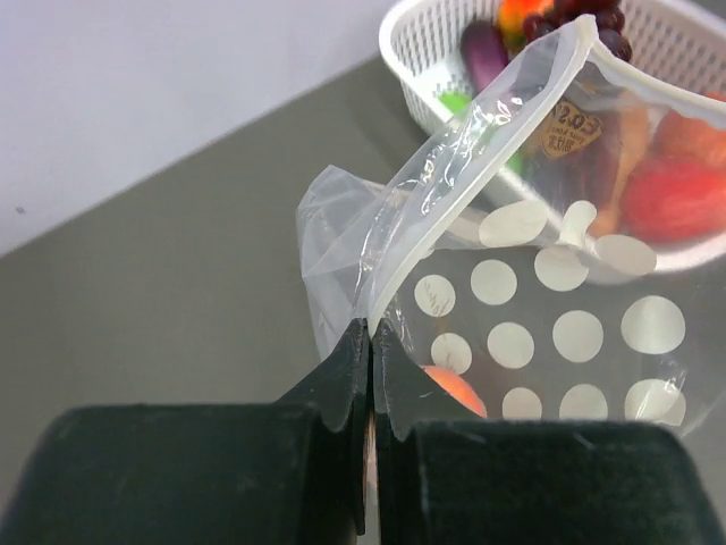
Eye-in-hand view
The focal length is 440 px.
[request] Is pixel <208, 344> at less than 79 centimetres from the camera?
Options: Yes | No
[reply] Yes
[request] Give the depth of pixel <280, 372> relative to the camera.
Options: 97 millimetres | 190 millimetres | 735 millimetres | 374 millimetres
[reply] 374 millimetres
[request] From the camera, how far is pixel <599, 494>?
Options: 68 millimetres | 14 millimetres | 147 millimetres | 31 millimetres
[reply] 31 millimetres
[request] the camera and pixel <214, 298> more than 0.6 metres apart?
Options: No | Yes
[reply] No
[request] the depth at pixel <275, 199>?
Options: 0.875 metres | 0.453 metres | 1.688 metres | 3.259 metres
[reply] 0.453 metres
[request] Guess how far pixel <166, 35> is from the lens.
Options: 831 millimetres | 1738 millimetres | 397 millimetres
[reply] 397 millimetres
